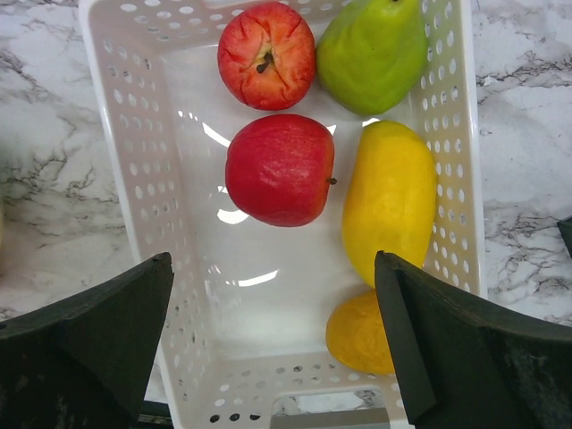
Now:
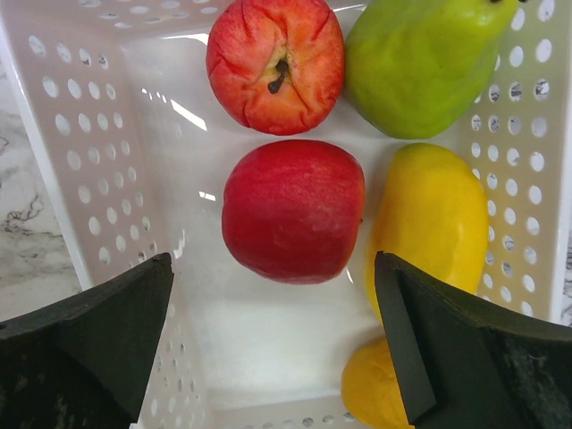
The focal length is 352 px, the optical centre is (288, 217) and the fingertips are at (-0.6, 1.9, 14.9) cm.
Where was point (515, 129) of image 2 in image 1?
[444, 100]
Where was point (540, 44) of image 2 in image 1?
[448, 35]
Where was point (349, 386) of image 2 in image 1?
[332, 334]
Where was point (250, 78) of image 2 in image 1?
[245, 64]
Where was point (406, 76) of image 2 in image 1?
[352, 58]
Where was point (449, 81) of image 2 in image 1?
[381, 60]
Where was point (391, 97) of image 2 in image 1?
[345, 76]
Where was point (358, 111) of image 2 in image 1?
[330, 95]
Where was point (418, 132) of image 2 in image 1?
[372, 105]
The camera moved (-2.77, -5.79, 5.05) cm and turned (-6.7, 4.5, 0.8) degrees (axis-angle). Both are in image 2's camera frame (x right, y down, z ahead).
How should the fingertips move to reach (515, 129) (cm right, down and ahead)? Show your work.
Match in image 1: (444, 100)
Lens distortion: small
With the camera's turn undone = (444, 100) rotated by (6.7, -4.5, -0.8) degrees = (416, 55)
Parallax in x = 416 - 515 = -99 px
Pixels from centre = 416 - 288 = 128 px
Depth = (focal length * move right - pixels from centre * move ahead) / parallax = (352 * (-2.77) - 128 * 5.05) / (-99) = (-975.04 - 646.4) / (-99) = -1621.44 / (-99) = 16.4 cm
Right of the camera: about 10.7 cm
Down from the camera: about -4.2 cm
From the fingertips = (right, down, depth) - fingertips = (10.7, -4.2, 16.4) - (-0.6, 1.9, 14.9) = (11.3, -6.1, 1.5) cm
If I closed now, would that point be between the fingertips? no
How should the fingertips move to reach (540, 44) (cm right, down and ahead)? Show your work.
Match in image 1: (448, 35)
Lens distortion: small
With the camera's turn undone = (448, 35) rotated by (6.7, -4.5, -0.8) degrees = (423, -16)
Parallax in x = 423 - 540 = -117 px
Pixels from centre = 423 - 288 = 135 px
Depth = (focal length * move right - pixels from centre * move ahead) / parallax = (352 * (-2.77) - 135 * 5.05) / (-117) = (-975.04 - 681.75) / (-117) = -1656.79 / (-117) = 14.2 cm
Right of the camera: about 10.3 cm
Down from the camera: about -7.1 cm
From the fingertips = (right, down, depth) - fingertips = (10.3, -7.1, 14.2) - (-0.6, 1.9, 14.9) = (10.9, -9.0, -0.7) cm
If I closed now, would that point be between the fingertips? no
